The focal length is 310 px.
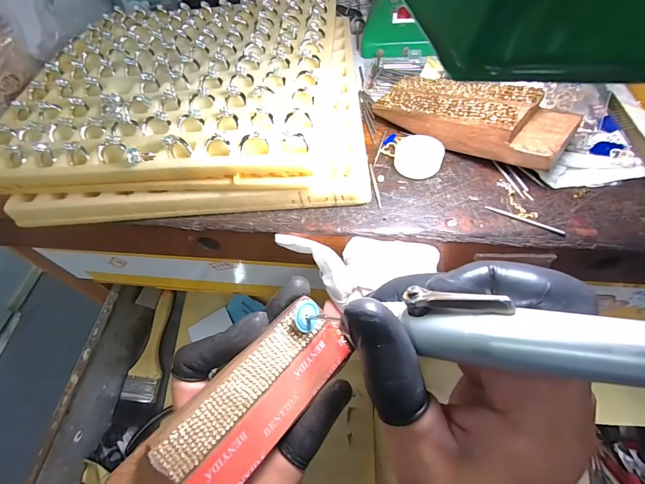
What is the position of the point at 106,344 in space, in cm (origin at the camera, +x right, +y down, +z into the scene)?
(-26.3, 12.5, 37.7)

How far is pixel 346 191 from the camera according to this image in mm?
205

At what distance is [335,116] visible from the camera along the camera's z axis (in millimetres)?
247

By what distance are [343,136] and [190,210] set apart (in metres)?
0.125

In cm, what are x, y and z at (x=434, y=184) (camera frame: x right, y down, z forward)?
(7.7, -4.0, 21.2)

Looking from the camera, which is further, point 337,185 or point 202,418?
point 337,185

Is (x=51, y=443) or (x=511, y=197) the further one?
(x=51, y=443)

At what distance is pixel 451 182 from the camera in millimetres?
212

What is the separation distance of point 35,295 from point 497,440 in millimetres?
1629

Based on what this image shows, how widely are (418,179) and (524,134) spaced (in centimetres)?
6.9

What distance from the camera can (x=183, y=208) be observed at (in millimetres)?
213

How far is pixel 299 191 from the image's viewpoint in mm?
202

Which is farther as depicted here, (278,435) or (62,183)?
(62,183)

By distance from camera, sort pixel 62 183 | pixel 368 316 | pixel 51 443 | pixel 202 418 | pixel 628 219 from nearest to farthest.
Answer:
1. pixel 368 316
2. pixel 202 418
3. pixel 628 219
4. pixel 62 183
5. pixel 51 443

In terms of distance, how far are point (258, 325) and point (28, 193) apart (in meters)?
0.202

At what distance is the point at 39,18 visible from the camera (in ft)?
1.067

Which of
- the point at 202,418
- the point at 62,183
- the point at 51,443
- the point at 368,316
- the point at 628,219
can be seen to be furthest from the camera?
the point at 51,443

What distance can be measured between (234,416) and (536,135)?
236mm

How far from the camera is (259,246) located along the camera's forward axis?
22.1cm

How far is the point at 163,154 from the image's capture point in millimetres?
204

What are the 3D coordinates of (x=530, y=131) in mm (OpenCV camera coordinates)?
(131, -70, 195)

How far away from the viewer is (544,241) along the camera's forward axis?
181 millimetres

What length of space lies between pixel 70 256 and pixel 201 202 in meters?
0.240
